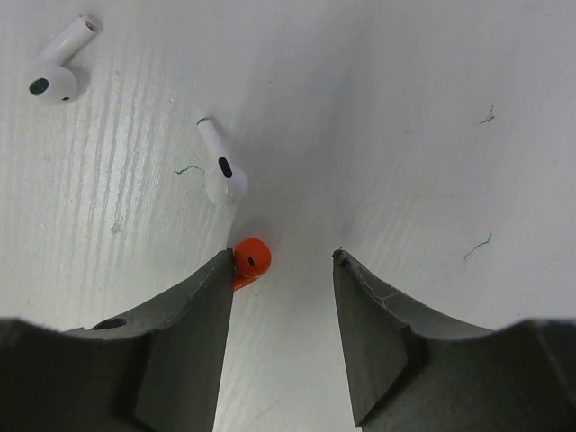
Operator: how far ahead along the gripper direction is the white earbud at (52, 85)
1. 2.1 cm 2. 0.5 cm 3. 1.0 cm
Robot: 1
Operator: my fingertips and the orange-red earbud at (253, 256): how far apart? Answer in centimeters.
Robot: 1.3 cm
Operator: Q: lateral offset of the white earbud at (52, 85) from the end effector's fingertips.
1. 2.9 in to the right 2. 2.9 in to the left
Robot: 2
